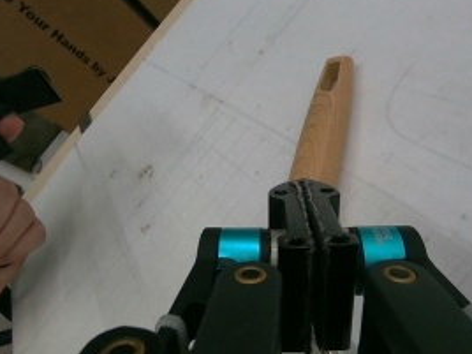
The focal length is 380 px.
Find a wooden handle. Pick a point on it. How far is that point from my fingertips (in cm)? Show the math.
Where the fingertips would meet: pixel (290, 221), depth ≈ 11.2 cm
Wooden handle: pixel (326, 120), depth ≈ 18.5 cm
Forward = object depth - fingertip depth = 18.5 - 11.2 = 7.3 cm
Right of the fingertips ≈ 2.3 cm
Down from the fingertips ≈ -4.4 cm
Distance = sqrt(forward^2 + right^2 + down^2) = sqrt(7.3^2 + 2.3^2 + (-4.4)^2) = 8.8 cm
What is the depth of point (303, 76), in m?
0.239
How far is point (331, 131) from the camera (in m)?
0.182
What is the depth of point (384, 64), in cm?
20.1
